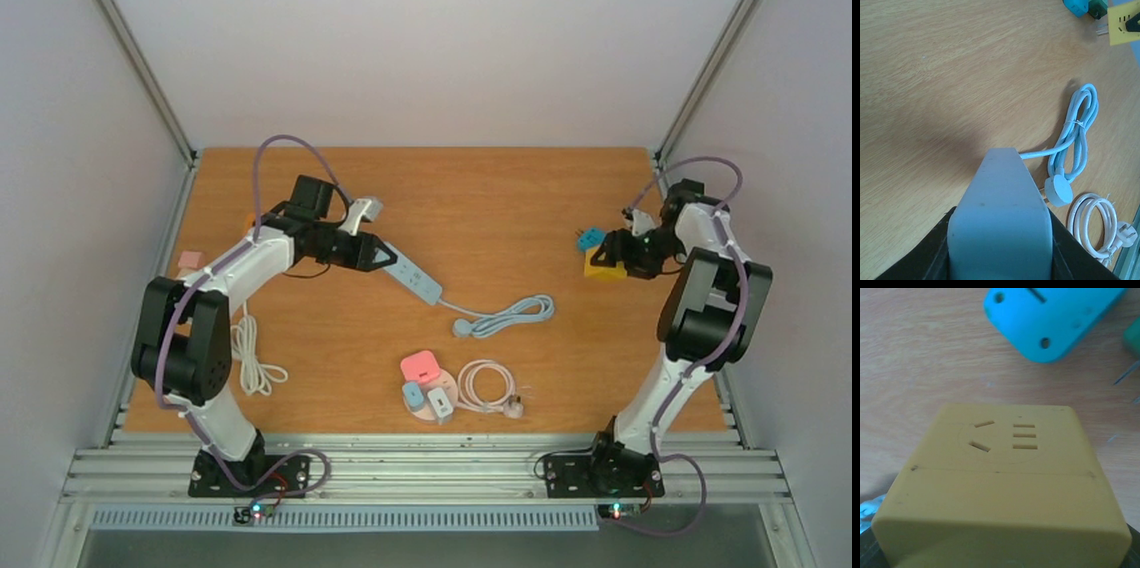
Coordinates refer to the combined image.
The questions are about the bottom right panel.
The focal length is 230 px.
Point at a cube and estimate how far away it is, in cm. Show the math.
Pixel: (1007, 481)
Endpoints: (891, 486), (1110, 486)
Size in the image = 1110 - 891 = 219 px
Real size ≈ 5.6 cm
Distance from the camera = focal length * real size / size in the image = 230 * 5.6 / 219 = 5.9 cm
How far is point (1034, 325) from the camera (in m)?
0.12
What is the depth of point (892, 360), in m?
0.19
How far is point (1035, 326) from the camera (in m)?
0.12
